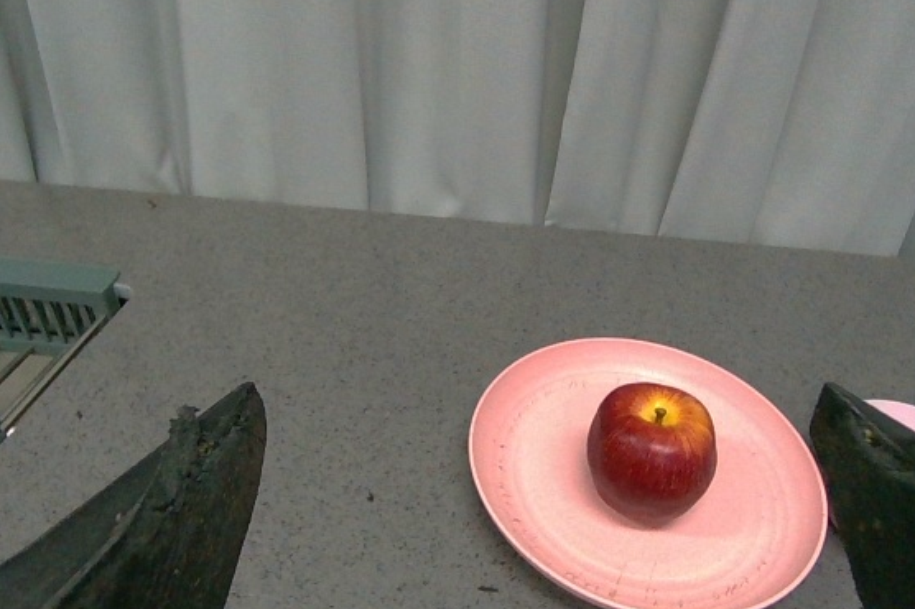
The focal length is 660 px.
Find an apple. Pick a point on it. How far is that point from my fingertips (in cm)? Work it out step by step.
Where the fingertips would meet: pixel (537, 404), depth ≈ 10.2 cm
Apple: pixel (649, 443), depth ≈ 37.7 cm
Forward = object depth − fingertip depth = 37.7 − 10.2 = 27.5 cm
Right of the fingertips ≈ 9.2 cm
Down from the fingertips ≈ 7.3 cm
Straight-line distance = √(forward² + right² + down²) = √(27.5² + 9.2² + 7.3²) = 29.9 cm
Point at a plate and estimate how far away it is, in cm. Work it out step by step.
Position in the image: (741, 550)
Opposite edges: (481, 398), (812, 564)
Span in pixels = √((812 − 481)² + (564 − 398)²) = 370 px
True span ≈ 22.4 cm
Distance from the camera = focal length × true span ÷ span in pixels = 660 × 22.4 ÷ 370 = 40.0 cm
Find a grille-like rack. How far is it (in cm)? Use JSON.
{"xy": [20, 316], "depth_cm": 61.2}
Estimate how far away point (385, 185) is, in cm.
73.9
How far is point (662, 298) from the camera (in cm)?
63.8
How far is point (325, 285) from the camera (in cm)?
62.5
